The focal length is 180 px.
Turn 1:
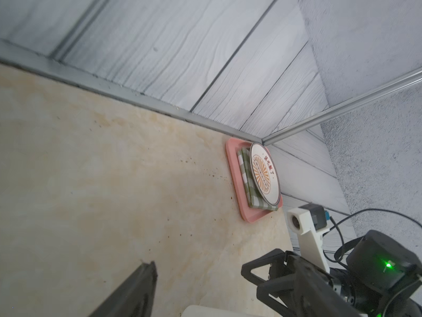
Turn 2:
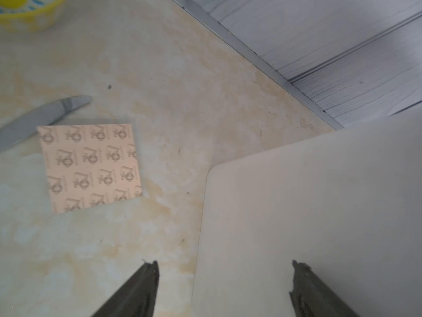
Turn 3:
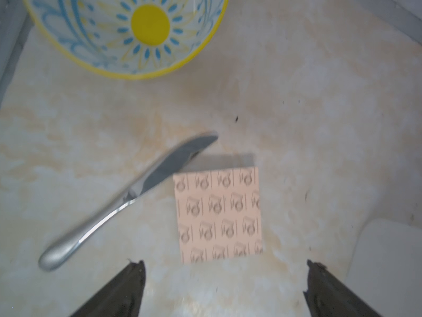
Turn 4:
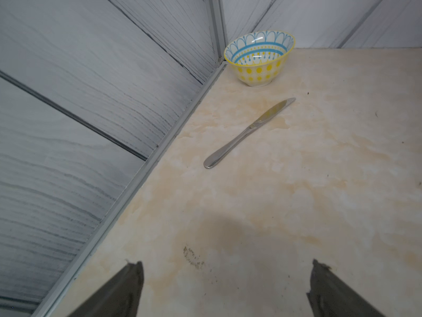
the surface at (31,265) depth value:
21.8 cm
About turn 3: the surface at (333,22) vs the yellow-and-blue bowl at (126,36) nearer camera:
The yellow-and-blue bowl at (126,36)
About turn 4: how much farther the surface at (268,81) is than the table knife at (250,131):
5.6 cm
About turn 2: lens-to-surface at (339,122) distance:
40.5 cm
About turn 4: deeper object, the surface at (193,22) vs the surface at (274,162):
The surface at (193,22)
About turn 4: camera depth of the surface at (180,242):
19.7 cm
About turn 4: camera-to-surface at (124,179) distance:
30.2 cm
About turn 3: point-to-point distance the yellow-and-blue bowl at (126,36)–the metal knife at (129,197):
13.0 cm
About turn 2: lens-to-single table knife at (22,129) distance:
17.1 cm
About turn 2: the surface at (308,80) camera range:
34.1 cm
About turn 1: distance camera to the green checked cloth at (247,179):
47.9 cm
